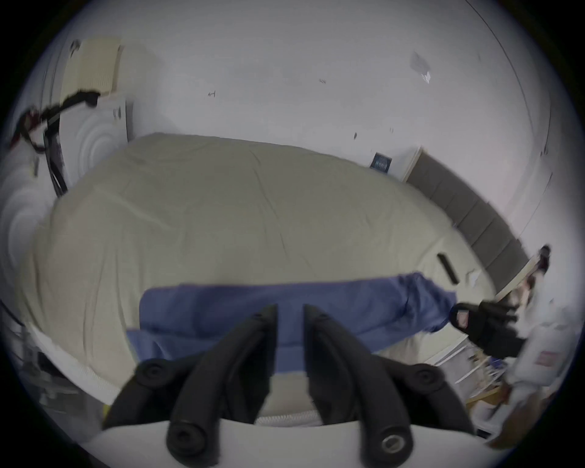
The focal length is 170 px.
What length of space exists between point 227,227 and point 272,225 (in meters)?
0.101

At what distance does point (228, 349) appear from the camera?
0.061 metres

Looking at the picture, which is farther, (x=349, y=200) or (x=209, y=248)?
(x=349, y=200)

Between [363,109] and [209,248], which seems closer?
[209,248]

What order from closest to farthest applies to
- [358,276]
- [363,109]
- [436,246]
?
1. [358,276]
2. [436,246]
3. [363,109]

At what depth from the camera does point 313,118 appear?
36.47 inches

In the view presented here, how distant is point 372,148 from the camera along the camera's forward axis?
1.100 m

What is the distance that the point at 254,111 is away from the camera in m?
0.855

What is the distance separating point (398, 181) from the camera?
1.089 m

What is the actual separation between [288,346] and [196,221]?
11.77 inches

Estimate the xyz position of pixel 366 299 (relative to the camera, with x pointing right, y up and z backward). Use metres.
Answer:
(0.137, -0.121, -0.290)

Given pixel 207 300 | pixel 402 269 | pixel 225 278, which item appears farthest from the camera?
pixel 402 269

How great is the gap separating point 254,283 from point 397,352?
0.307 m

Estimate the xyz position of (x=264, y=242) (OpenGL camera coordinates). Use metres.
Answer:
(-0.059, -0.016, -0.347)

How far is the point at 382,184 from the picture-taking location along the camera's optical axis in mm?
876

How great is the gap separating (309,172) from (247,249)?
0.476 meters

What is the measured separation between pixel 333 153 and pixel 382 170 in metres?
0.464

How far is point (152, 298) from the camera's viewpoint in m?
0.194

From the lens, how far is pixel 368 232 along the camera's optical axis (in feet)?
1.580

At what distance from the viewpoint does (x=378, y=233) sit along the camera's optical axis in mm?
495

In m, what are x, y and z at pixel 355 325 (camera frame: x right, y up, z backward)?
(0.104, -0.151, -0.252)

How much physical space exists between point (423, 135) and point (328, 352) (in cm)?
167.7

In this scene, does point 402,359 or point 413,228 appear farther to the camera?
point 413,228
